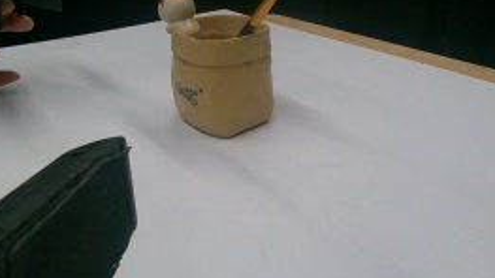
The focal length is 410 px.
**Is the cup at (221, 83)'s width under 3.1 centimetres?**
no

